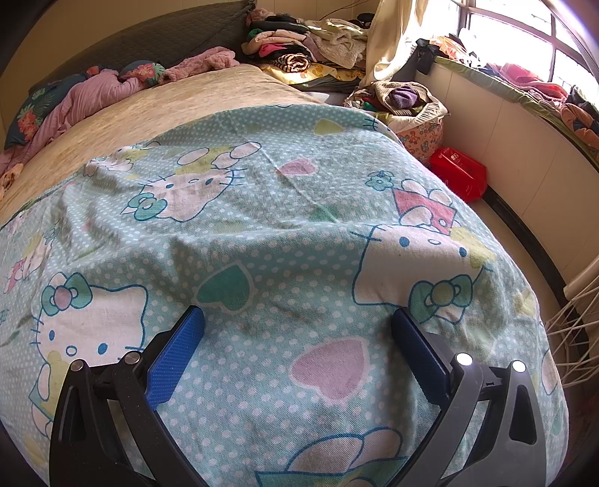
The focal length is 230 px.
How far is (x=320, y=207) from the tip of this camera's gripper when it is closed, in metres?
0.061

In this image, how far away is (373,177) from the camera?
15.2 cm

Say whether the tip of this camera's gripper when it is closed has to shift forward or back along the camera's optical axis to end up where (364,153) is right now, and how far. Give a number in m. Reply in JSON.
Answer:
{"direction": "forward", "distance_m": 0.054}

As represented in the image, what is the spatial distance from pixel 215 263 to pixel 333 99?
141.5 centimetres

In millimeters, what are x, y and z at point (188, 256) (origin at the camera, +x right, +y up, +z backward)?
(-53, -5, -102)

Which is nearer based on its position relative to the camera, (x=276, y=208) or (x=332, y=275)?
(x=332, y=275)

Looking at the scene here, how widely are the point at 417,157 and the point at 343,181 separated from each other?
117.7 centimetres

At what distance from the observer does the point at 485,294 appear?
0.097 metres

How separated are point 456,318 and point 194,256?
135 millimetres

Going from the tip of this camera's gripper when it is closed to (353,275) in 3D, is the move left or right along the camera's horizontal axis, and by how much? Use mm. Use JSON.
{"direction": "right", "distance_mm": 23}

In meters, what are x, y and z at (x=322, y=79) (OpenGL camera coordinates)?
(0.147, 0.979, -1.095)

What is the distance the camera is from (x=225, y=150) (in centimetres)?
20.3

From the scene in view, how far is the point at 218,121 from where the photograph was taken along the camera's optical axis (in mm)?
225

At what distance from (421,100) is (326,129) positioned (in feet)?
3.639

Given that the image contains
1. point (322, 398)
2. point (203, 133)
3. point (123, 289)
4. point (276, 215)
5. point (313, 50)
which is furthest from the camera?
point (313, 50)

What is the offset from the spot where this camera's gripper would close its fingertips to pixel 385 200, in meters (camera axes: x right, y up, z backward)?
(0.053, 0.065, -0.004)

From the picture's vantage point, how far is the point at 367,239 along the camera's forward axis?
93mm

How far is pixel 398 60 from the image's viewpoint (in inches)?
36.70

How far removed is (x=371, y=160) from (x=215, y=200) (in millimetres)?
124

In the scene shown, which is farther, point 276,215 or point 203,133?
point 203,133

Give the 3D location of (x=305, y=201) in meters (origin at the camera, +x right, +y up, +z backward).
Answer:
(0.005, 0.028, -0.142)

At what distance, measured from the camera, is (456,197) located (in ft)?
0.475

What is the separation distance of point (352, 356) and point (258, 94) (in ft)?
1.593

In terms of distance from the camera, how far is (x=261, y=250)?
0.100 metres

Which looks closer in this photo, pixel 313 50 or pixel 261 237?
pixel 261 237

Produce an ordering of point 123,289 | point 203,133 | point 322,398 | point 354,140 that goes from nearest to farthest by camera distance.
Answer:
point 322,398 < point 123,289 < point 354,140 < point 203,133

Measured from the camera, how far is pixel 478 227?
12.9cm
